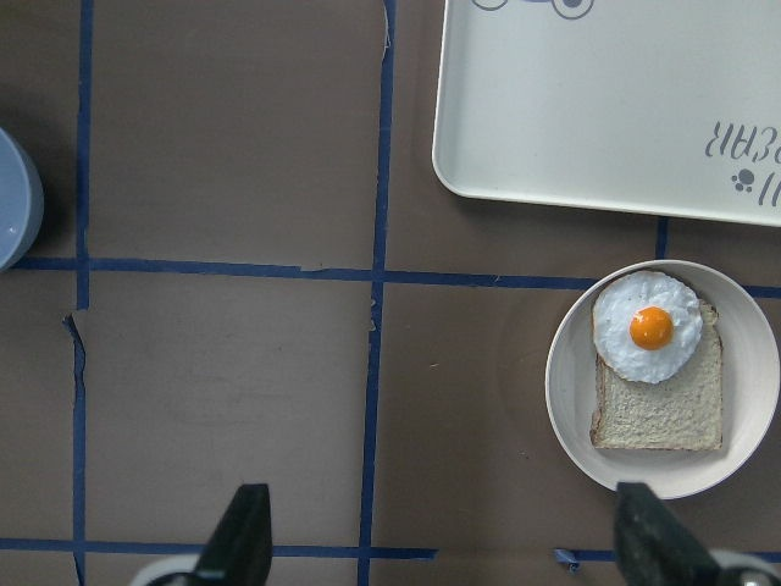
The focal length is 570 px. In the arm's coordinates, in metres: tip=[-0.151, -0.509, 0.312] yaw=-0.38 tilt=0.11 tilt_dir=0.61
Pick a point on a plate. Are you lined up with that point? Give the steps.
Plate: at (676, 475)
Spot straight below the gripper: (389, 356)
Offset right in the picture ≈ 0.242 m
Offset up in the picture ≈ -0.106 m
Picture right, in the arm's axes = (cos(yaw), sin(yaw)) = (cos(-0.38), sin(-0.38)) = (0.929, -0.371)
Picture up, in the arm's axes = (-sin(yaw), cos(yaw)) = (0.371, 0.929)
Move = offset right * picture right + offset up * picture up = 0.242 * (0.929, -0.371) + (-0.106) * (0.371, 0.929) = (0.185, -0.188) m
Target = tip + move = (-0.151, -0.509) + (0.185, -0.188) = (0.034, -0.697) m
Distance to move = sqrt(0.185^2 + (-0.188)^2) = 0.264 m
Lined up (within 0.02 m)? 0.264 >= 0.02, so no
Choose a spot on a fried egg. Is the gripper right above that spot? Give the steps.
Fried egg: at (647, 311)
Spot straight below the gripper: (389, 356)
Offset right in the picture ≈ 0.206 m
Offset up in the picture ≈ 0.035 m
Picture right, in the arm's axes = (cos(yaw), sin(yaw)) = (cos(-0.38), sin(-0.38)) = (0.929, -0.371)
Picture up, in the arm's axes = (-sin(yaw), cos(yaw)) = (0.371, 0.929)
Move = offset right * picture right + offset up * picture up = 0.206 * (0.929, -0.371) + 0.035 * (0.371, 0.929) = (0.204, -0.044) m
Target = tip + move = (-0.151, -0.509) + (0.204, -0.044) = (0.053, -0.553) m
Distance to move = sqrt(0.204^2 + (-0.044)^2) = 0.209 m
Lined up (within 0.02 m)? 0.209 >= 0.02, so no
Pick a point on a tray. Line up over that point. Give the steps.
Tray: at (627, 104)
Spot straight below the gripper: (389, 356)
Offset right in the picture ≈ 0.203 m
Offset up in the picture ≈ 0.207 m
Picture right, in the arm's axes = (cos(yaw), sin(yaw)) = (cos(-0.38), sin(-0.38)) = (0.929, -0.371)
Picture up, in the arm's axes = (-sin(yaw), cos(yaw)) = (0.371, 0.929)
Move = offset right * picture right + offset up * picture up = 0.203 * (0.929, -0.371) + 0.207 * (0.371, 0.929) = (0.265, 0.117) m
Target = tip + move = (-0.151, -0.509) + (0.265, 0.117) = (0.114, -0.392) m
Distance to move = sqrt(0.265^2 + 0.117^2) = 0.290 m
Lined up already (within 0.02 m)? 0.290 >= 0.02, so no
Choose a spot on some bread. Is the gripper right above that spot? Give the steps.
Bread: at (674, 414)
Spot straight below the gripper: (389, 356)
Offset right in the picture ≈ 0.235 m
Offset up in the picture ≈ -0.052 m
Picture right, in the arm's axes = (cos(yaw), sin(yaw)) = (cos(-0.38), sin(-0.38)) = (0.929, -0.371)
Picture up, in the arm's axes = (-sin(yaw), cos(yaw)) = (0.371, 0.929)
Move = offset right * picture right + offset up * picture up = 0.235 * (0.929, -0.371) + (-0.052) * (0.371, 0.929) = (0.199, -0.135) m
Target = tip + move = (-0.151, -0.509) + (0.199, -0.135) = (0.048, -0.644) m
Distance to move = sqrt(0.199^2 + (-0.135)^2) = 0.240 m
Lined up (within 0.02 m)? 0.240 >= 0.02, so no
